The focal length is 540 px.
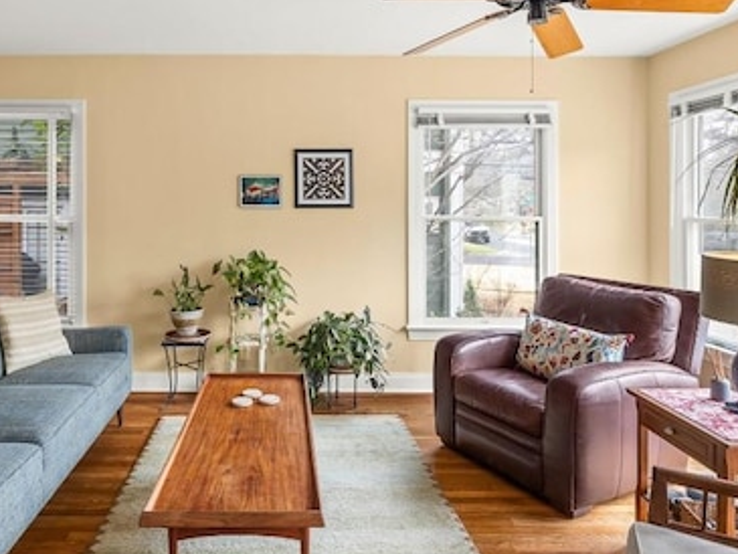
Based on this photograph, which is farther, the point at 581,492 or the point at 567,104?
the point at 567,104

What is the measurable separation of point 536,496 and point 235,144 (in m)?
2.91

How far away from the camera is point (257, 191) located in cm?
403

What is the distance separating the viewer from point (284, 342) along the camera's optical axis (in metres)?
4.05

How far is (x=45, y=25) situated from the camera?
3018 millimetres

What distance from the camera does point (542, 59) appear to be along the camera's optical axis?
428 centimetres

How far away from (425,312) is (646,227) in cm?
182

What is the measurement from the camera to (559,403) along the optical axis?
270 cm

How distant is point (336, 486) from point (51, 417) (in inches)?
55.5

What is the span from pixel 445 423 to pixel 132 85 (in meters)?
3.20

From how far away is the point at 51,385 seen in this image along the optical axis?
104 inches

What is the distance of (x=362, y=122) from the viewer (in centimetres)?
413

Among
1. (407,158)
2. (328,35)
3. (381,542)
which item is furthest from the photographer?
(407,158)

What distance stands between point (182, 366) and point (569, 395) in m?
2.67

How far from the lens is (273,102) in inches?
156

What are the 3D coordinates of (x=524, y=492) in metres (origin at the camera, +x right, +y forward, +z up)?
(0.72, 2.99, -1.03)

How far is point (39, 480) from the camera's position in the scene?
6.64 ft

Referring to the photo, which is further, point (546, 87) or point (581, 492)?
point (546, 87)

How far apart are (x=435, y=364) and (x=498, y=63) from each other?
2381mm

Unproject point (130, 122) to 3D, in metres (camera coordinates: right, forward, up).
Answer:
(-1.82, 3.79, 1.18)

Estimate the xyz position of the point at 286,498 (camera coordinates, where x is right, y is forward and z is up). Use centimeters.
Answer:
(-30, 191, -74)

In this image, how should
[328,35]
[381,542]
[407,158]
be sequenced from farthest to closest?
[407,158] > [328,35] > [381,542]

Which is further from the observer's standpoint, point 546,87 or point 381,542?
point 546,87
